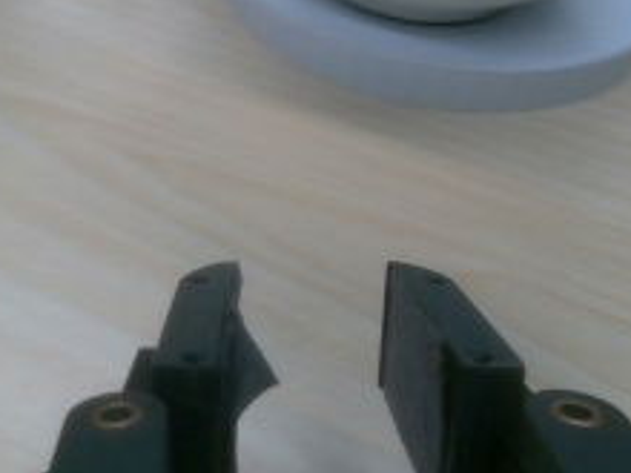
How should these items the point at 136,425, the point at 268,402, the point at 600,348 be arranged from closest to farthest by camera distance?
the point at 136,425 → the point at 268,402 → the point at 600,348

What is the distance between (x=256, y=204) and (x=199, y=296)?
0.263 ft

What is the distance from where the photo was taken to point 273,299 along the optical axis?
0.485 feet

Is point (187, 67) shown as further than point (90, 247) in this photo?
Yes

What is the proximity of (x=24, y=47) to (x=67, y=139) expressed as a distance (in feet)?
0.169

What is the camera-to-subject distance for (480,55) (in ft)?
0.663

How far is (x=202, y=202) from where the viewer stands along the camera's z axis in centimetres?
16.6

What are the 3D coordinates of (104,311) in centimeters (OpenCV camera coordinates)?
(-4.9, 1.7, 14.0)

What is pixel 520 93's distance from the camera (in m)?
0.204

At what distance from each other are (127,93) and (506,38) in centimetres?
12.2

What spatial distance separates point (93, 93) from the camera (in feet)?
0.627

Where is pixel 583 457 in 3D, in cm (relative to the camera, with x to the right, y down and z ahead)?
(2.6, 2.2, 6.3)

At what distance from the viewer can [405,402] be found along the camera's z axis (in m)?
0.092

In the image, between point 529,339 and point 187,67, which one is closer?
point 529,339

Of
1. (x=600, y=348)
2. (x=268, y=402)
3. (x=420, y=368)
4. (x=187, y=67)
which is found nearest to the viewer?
(x=420, y=368)

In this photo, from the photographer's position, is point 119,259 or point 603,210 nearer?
point 119,259

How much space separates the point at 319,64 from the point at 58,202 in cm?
9.5

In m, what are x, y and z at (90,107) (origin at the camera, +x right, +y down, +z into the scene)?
(-0.069, -0.039, 0.187)

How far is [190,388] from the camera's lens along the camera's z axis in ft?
0.233

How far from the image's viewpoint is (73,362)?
13.0 cm

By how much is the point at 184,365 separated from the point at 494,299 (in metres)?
0.103

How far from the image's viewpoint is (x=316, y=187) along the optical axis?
0.573ft

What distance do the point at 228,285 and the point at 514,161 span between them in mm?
125
